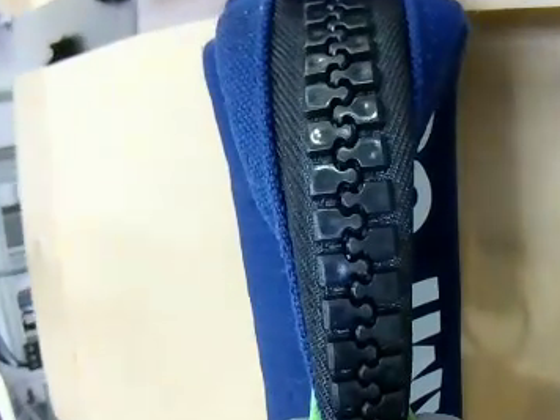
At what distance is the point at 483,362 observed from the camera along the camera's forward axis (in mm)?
269

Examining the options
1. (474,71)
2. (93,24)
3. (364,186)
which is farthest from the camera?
(93,24)

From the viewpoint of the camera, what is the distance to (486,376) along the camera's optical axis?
269 millimetres

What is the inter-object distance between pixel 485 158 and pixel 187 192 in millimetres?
137

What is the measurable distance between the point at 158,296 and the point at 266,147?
0.204 metres

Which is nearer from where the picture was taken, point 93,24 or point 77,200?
point 77,200

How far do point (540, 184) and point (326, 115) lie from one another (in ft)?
0.571

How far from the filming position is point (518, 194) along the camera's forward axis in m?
0.240

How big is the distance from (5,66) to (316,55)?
11.739 ft

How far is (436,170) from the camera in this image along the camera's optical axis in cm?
12.8

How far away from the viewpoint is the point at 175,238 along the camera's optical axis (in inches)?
10.74

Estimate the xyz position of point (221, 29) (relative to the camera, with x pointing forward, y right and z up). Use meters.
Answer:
(0.116, -0.013, 0.038)

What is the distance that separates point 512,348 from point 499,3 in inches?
6.78

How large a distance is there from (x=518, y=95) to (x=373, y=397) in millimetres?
183

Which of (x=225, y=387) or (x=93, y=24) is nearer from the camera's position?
(x=225, y=387)

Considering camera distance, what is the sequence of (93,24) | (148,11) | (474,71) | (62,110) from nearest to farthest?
(474,71), (62,110), (148,11), (93,24)

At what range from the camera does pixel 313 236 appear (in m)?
0.092

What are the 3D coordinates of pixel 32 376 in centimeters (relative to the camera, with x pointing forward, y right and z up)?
(178.4, -85.9, -55.6)

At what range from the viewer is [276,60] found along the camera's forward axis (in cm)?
10.4

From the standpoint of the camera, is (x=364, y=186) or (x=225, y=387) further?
(x=225, y=387)

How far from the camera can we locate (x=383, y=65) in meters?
0.096

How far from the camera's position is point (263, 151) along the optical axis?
0.335 feet

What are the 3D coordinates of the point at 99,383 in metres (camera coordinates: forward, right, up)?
(0.334, -0.114, -0.106)
